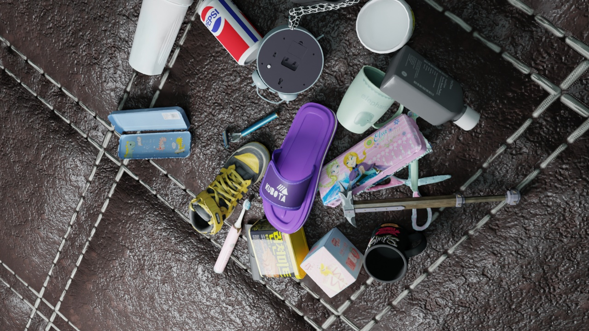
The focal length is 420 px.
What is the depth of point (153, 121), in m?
0.964
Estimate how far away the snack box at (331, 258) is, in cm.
88.7
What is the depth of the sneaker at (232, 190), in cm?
91.0
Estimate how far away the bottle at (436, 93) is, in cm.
71.4
